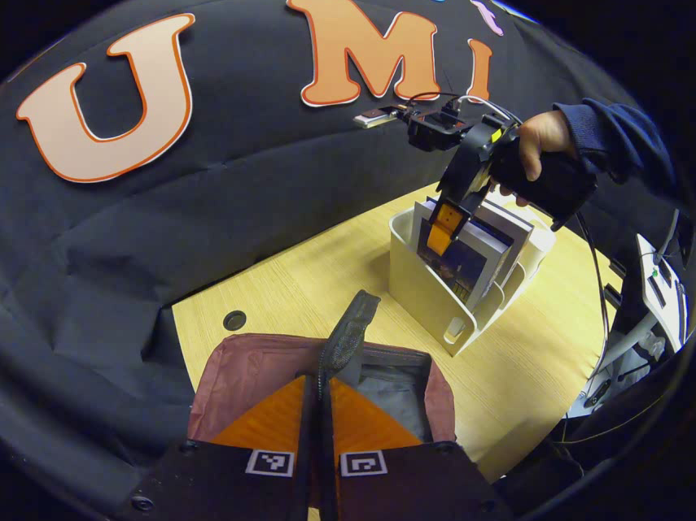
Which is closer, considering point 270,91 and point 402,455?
point 402,455

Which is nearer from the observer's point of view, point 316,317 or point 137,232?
point 137,232

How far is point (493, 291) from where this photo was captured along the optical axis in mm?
403

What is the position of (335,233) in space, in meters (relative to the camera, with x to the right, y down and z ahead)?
(-0.033, -0.084, 0.712)

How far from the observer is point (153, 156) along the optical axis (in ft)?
0.909

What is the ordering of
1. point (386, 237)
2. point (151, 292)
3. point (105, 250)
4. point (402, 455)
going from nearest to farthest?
1. point (402, 455)
2. point (105, 250)
3. point (151, 292)
4. point (386, 237)

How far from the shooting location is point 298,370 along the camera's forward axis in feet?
1.170

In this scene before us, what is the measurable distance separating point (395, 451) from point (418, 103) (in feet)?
2.249

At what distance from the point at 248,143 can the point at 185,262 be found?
0.987 feet

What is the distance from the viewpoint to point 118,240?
32.1 cm

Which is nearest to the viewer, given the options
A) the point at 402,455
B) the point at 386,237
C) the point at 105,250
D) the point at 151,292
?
the point at 402,455

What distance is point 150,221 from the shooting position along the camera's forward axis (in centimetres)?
34.6

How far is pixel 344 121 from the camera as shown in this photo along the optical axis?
0.444 meters

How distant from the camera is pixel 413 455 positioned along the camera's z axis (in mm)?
61

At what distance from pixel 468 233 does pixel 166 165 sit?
47.0 centimetres

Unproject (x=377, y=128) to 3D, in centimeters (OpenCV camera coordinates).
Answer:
(7.4, -33.0, 50.4)

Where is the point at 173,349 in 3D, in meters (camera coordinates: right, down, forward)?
(-0.398, 0.232, 0.471)

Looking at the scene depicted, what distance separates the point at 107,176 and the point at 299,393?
419 millimetres

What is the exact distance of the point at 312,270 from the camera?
2.033 ft

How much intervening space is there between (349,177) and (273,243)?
25.2 cm

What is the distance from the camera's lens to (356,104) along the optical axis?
1.387 feet

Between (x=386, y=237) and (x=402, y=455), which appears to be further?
(x=386, y=237)

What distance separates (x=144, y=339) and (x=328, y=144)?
61.3 cm
